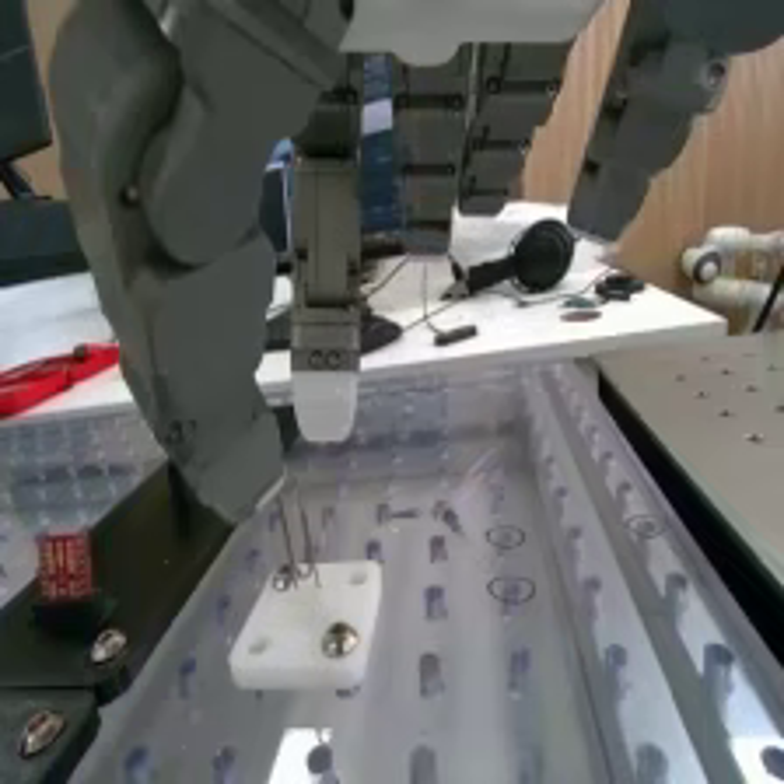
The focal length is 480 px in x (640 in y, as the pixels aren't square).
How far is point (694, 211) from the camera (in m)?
2.213
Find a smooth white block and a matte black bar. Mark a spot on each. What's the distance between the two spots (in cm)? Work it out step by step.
Smooth white block: pixel (302, 635), depth: about 13.9 cm
Matte black bar: pixel (131, 568), depth: about 18.2 cm
Gap in the image plane: about 7.4 cm
Depth gap = 18.2 - 13.9 = 4.3 cm
Distance = sqrt(gap in the image plane^2 + depth gap^2) = sqrt(7.4^2 + 4.3^2) = 8.6 cm
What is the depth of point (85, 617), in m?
0.156
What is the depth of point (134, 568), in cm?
18.1
